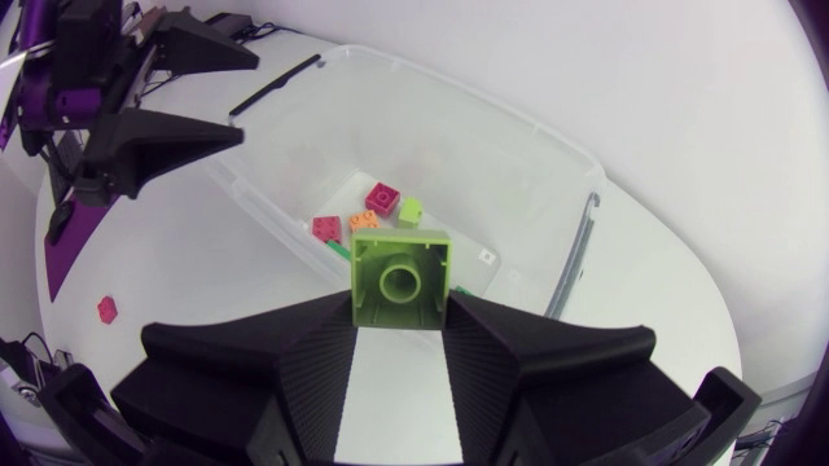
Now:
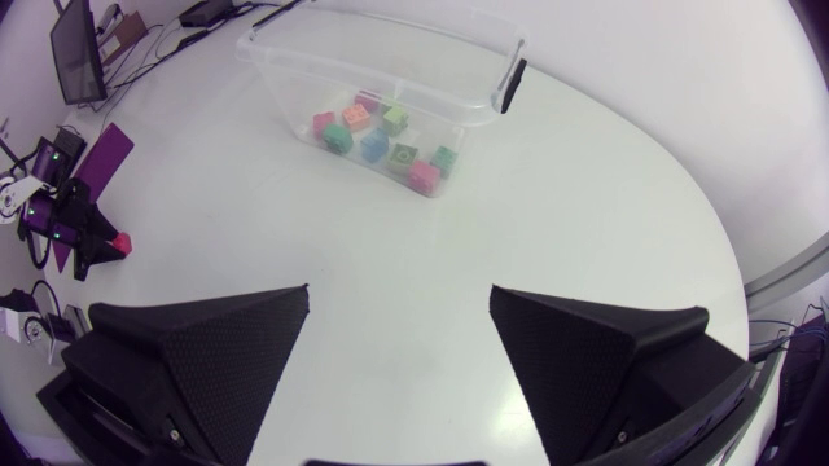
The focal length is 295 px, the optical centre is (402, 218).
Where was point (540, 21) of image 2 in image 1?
[601, 107]
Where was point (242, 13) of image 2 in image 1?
[261, 36]
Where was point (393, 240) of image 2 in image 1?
[389, 393]
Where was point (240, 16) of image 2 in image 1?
[258, 38]
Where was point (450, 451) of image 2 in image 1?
out of view
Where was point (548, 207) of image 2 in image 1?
hidden
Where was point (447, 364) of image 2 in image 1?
out of view
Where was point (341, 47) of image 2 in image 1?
[355, 128]
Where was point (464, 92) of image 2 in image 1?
[501, 219]
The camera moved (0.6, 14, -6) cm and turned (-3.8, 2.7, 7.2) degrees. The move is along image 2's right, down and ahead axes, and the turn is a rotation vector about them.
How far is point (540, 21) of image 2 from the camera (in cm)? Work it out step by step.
In image 1: (601, 107)
Lens distortion: too large to triangulate
Depth: about 42.0 cm
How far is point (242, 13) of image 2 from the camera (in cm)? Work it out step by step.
In image 1: (261, 36)
Lens distortion: too large to triangulate
Depth: about 64.9 cm
